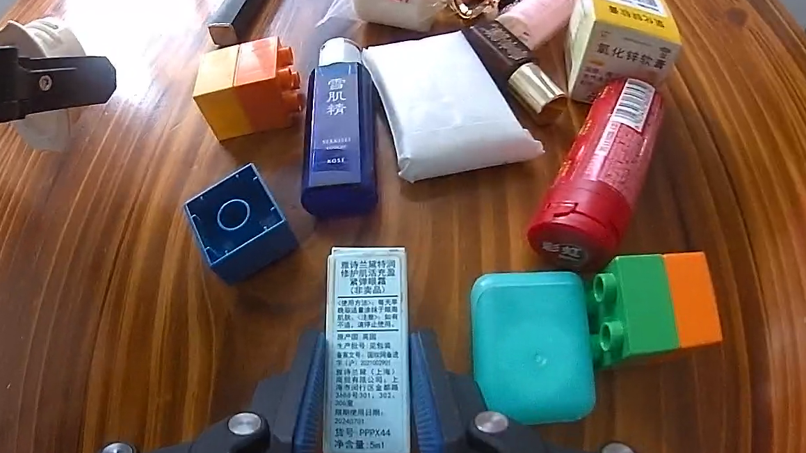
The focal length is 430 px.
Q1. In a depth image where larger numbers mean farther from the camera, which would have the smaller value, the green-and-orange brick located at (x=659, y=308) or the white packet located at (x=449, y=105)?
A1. The green-and-orange brick.

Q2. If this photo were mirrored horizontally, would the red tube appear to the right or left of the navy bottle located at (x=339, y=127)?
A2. Left.

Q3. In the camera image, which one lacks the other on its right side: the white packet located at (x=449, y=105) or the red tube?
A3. The red tube.

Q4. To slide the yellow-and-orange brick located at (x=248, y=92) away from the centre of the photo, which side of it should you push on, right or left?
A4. Right.

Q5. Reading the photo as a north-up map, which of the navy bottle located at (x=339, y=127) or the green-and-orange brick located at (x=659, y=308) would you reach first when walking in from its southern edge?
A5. The green-and-orange brick.

